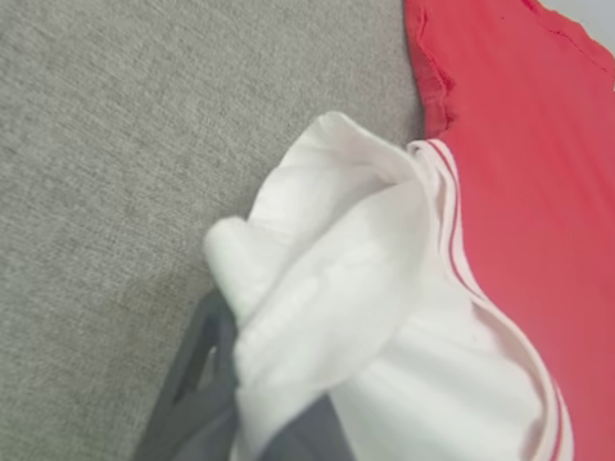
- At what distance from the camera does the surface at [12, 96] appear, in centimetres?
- Approximately 15.2 centimetres.
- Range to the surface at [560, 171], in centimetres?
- The depth is 32.2 centimetres.
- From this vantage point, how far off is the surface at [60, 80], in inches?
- Roughly 6.4 inches.
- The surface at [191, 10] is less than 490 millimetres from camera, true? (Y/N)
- Y
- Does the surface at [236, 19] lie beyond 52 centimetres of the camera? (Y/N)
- N
